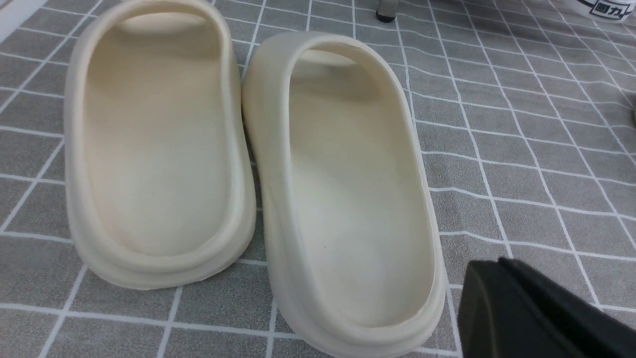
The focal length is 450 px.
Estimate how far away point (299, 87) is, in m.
0.321
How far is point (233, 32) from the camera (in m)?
0.420
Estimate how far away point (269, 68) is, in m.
0.271
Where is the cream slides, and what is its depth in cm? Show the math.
Position in the image: (343, 189)
Opposite edges: (263, 207), (426, 181)
Size in pixels = sqrt((426 - 263)^2 + (207 - 181)^2) = 165 px
True size ≈ 9.3 cm
Depth = focal length * true size / size in pixels = 450 * 9.3 / 165 = 25.4 cm
